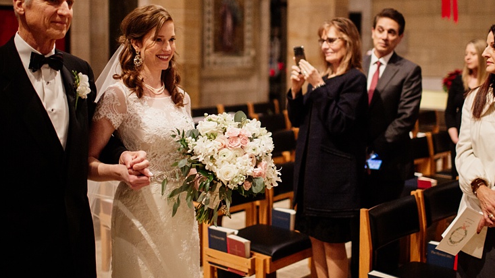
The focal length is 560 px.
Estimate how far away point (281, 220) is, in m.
3.814
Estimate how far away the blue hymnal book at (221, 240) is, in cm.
351.2
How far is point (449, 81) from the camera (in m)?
7.578
